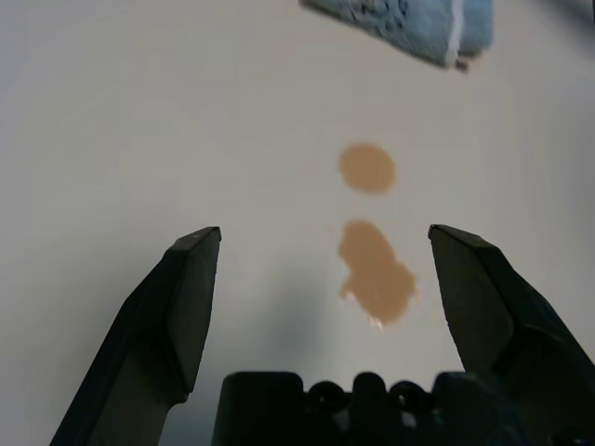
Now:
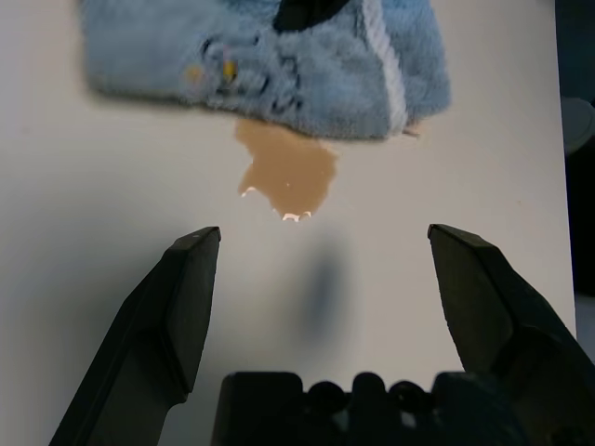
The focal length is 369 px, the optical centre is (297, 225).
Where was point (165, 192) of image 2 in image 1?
[271, 285]
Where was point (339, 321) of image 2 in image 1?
hidden
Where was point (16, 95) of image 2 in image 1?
[182, 204]
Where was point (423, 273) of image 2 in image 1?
hidden
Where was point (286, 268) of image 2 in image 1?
[357, 359]
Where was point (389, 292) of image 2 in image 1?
hidden
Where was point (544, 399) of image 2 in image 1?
on the gripper
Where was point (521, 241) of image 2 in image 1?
hidden
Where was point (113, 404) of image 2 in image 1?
on the gripper
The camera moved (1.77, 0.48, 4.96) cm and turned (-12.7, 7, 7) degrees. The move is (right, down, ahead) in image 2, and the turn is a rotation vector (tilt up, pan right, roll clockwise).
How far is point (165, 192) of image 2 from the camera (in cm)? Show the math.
In image 1: (271, 285)
Lens distortion: small
Corrected for the turn = (271, 285) rotated by (12.7, -7, -7) degrees = (228, 209)
Disparity in x = 228 - 165 = 63 px
Pixels from centre = 228 - 297 = -69 px
Depth = (focal length * move right - pixels from centre * move ahead) / disparity = (369 * 1.77 - (-69) * 4.96) / 63 = (653.13 - (-342.24)) / 63 = 995.37 / 63 = 15.8 cm
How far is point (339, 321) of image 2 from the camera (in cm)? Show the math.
In image 1: hidden, so can't triangulate
Estimated depth: about 16.0 cm
